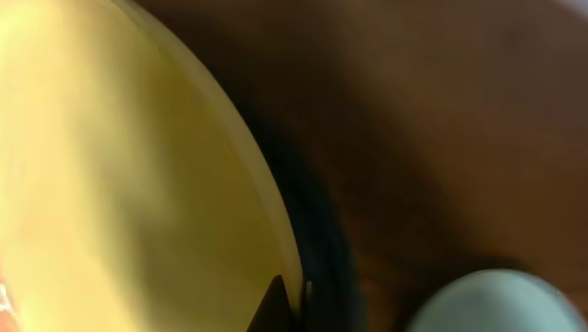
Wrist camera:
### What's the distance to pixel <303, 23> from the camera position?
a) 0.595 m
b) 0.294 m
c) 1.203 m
b

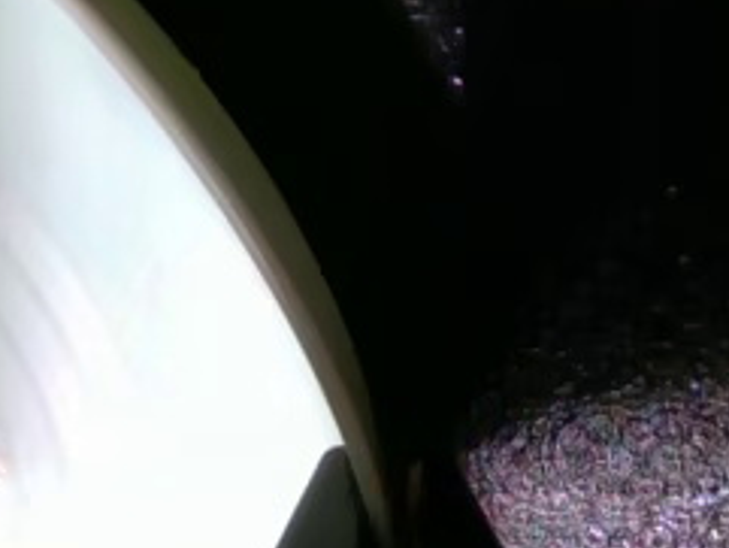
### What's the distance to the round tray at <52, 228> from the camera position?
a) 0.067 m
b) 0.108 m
b

